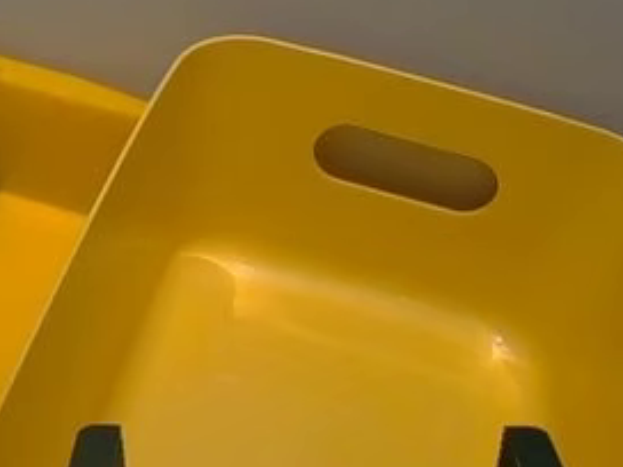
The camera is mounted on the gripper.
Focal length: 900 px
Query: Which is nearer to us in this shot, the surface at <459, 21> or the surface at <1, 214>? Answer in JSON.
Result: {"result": "surface at <459, 21>"}
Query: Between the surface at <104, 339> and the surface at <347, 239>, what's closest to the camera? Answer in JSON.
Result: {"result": "surface at <104, 339>"}
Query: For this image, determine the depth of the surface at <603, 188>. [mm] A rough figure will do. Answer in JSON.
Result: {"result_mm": 378}
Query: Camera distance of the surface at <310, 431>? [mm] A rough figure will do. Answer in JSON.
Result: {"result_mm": 380}
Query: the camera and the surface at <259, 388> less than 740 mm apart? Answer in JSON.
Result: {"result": true}
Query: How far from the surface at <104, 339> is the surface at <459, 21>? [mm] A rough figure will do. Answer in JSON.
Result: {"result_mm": 182}
